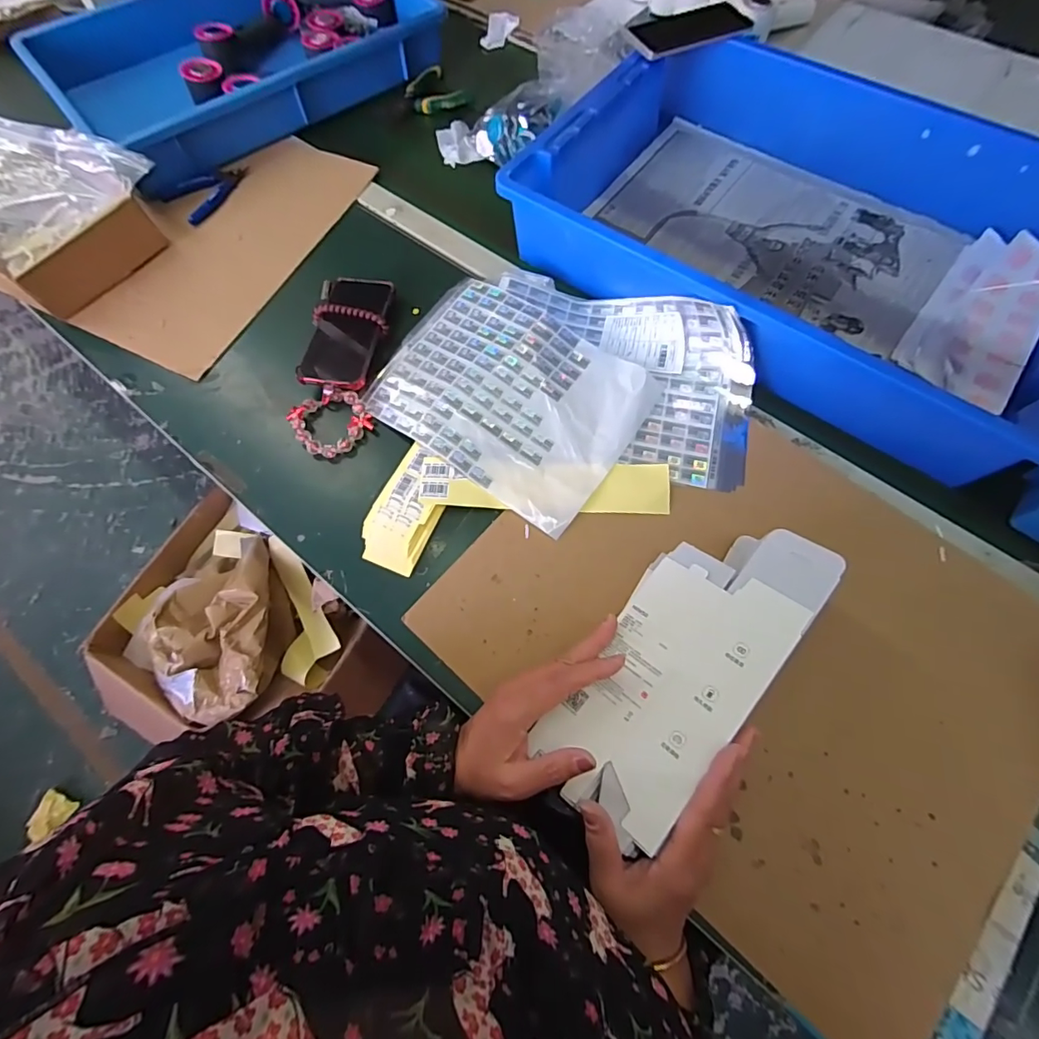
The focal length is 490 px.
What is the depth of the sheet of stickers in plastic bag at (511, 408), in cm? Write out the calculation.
Edges: (415, 325), (618, 462)
Real span across the view: about 27.5 cm
Span in the image = sqrt((618 - 415)^2 + (462 - 325)^2) = 245 px
Distance = focal length * real span / span in the image = 490 * 27.5 / 245 = 55.0 cm
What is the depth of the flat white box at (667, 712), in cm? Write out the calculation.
Edges: (825, 547), (622, 852)
Real span across the view: about 29.5 cm
Span in the image = sqrt((825 - 622)^2 + (852 - 547)^2) = 366 px
Distance = focal length * real span / span in the image = 490 * 29.5 / 366 = 39.5 cm
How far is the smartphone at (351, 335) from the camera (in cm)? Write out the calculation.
Edges: (364, 279), (333, 386)
Real span across the view: about 13.3 cm
Span in the image = sqrt((364 - 333)^2 + (386 - 279)^2) = 111 px
Distance = focal length * real span / span in the image = 490 * 13.3 / 111 = 58.7 cm
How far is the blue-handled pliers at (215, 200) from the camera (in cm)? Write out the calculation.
Edges: (187, 218), (246, 168)
Real span across the view: about 11.1 cm
Span in the image = sqrt((246 - 187)^2 + (218 - 168)^2) = 77 px
Distance = focal length * real span / span in the image = 490 * 11.1 / 77 = 70.6 cm
